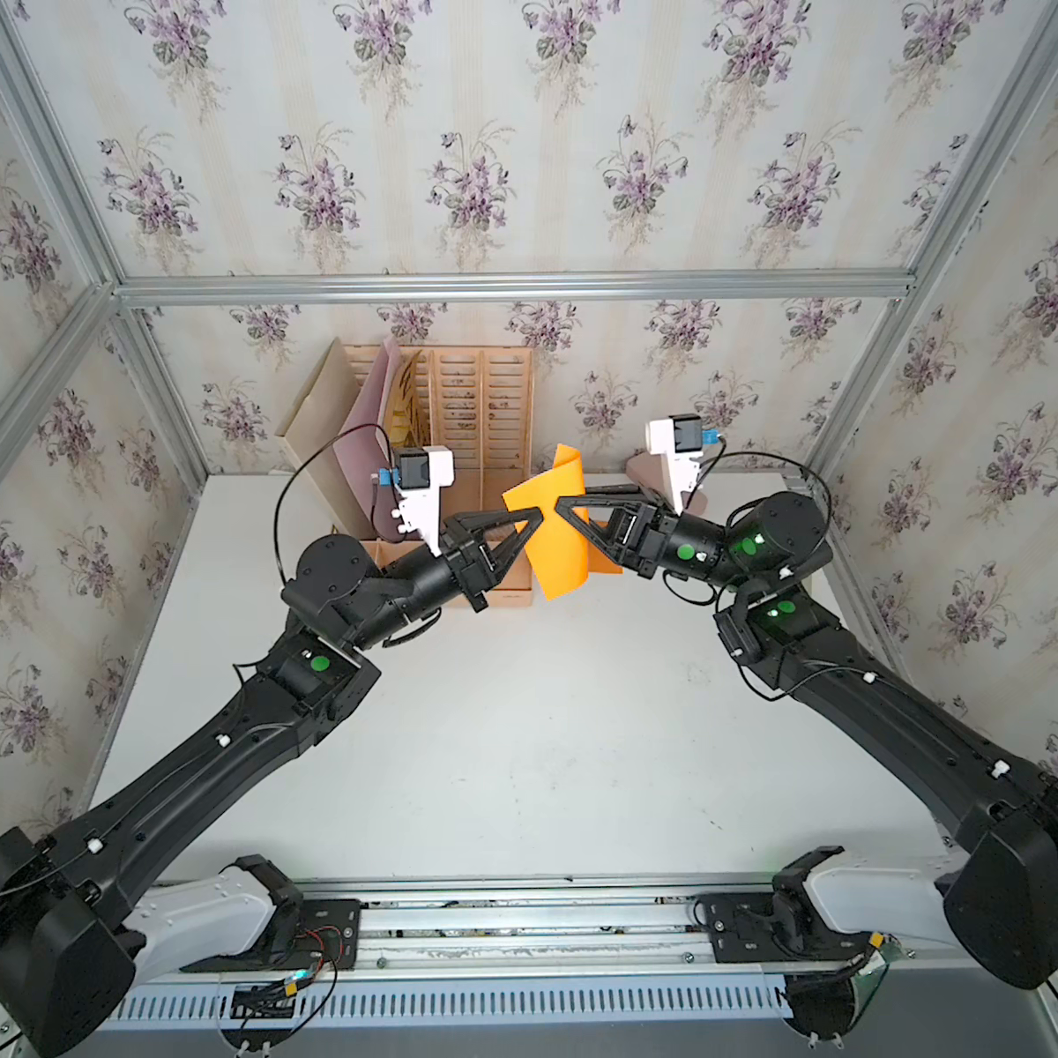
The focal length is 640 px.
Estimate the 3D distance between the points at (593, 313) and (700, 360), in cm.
21.0
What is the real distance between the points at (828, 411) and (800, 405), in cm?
5.5
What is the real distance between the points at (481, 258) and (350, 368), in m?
0.27
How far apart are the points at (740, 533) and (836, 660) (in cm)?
12.7
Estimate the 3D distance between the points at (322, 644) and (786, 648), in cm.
39.8
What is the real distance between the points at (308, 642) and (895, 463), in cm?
98.6
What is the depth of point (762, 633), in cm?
56.6
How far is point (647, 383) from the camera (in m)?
1.14
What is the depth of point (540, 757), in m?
0.89
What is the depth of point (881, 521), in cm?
110.1
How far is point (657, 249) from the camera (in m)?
0.96
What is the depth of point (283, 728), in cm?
49.3
